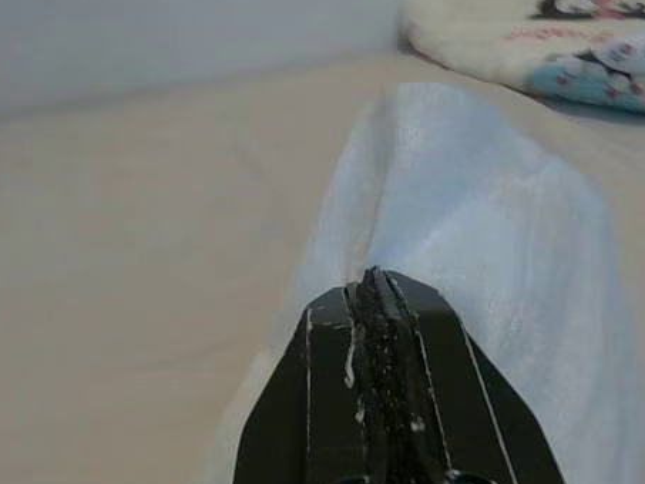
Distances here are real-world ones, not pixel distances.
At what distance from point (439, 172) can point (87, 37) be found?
84.7 cm

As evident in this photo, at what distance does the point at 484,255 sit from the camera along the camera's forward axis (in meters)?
0.120

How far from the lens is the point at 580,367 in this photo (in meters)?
0.119

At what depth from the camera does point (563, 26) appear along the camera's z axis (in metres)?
0.857

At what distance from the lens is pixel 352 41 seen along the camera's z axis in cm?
97.8

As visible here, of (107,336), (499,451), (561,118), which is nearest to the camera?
(499,451)

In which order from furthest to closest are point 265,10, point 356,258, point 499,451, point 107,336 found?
point 265,10 > point 107,336 > point 356,258 > point 499,451

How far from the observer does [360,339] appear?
75 mm

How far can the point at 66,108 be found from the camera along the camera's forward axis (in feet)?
2.725

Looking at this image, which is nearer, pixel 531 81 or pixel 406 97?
pixel 406 97

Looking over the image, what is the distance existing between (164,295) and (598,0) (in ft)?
2.994

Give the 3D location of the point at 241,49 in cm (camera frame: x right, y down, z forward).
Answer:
(-12.9, -30.5, 91.5)

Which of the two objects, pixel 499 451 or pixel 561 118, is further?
pixel 561 118

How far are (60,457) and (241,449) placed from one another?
28.8 cm

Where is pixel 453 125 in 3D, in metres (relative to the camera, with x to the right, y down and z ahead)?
(0.028, -0.025, 0.127)

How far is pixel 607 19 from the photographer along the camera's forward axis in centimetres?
88.4

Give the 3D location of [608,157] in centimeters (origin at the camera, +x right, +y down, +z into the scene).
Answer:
(27.9, -8.3, 57.2)

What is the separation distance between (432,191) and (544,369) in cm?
4.2

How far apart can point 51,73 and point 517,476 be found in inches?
36.33

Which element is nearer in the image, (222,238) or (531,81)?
(222,238)

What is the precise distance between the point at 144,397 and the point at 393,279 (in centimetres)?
28.5

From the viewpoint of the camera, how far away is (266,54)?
0.933 metres

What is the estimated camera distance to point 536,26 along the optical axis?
85.9 cm
